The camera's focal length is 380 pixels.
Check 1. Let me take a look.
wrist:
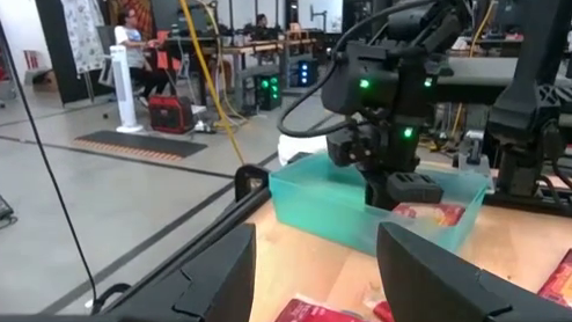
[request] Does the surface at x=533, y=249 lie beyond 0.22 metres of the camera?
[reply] Yes
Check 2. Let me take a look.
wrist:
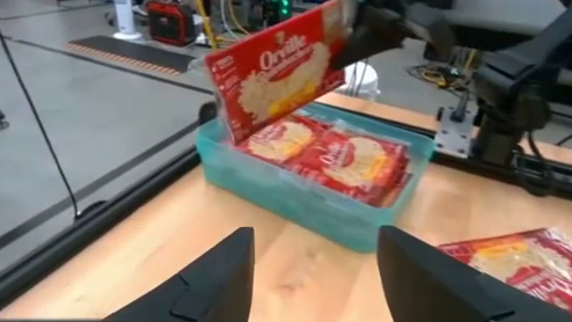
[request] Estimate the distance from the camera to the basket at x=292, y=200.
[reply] 0.4 metres
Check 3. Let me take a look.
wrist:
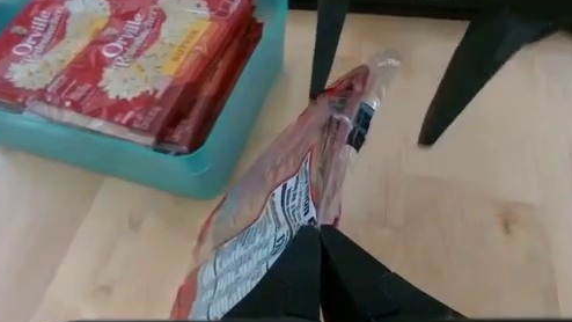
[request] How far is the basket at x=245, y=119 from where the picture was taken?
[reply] 0.3 metres
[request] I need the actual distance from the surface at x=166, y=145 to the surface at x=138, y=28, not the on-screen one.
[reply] 0.1 metres
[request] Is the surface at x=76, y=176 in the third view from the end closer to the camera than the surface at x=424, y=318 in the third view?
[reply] No
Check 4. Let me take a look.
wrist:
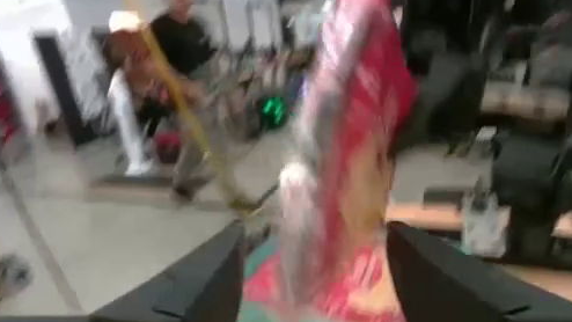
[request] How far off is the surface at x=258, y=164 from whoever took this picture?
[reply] 3.8 metres
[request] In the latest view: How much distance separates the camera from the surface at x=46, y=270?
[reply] 2.4 metres
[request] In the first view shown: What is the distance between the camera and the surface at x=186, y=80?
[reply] 4.1 metres
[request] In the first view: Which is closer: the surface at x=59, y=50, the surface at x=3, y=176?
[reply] The surface at x=3, y=176
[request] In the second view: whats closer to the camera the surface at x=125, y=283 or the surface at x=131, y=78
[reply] The surface at x=125, y=283
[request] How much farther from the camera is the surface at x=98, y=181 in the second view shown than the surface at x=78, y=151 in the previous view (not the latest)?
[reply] 1.6 metres
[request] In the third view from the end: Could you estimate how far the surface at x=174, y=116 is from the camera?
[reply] 2.5 metres
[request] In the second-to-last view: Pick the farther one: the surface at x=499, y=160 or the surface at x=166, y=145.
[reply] The surface at x=499, y=160
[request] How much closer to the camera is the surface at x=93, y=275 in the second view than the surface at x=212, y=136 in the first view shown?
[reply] 3.6 metres
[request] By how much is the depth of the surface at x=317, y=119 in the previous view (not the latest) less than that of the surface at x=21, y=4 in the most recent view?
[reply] 4.5 metres
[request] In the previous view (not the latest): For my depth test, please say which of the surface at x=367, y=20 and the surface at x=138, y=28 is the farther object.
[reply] The surface at x=367, y=20
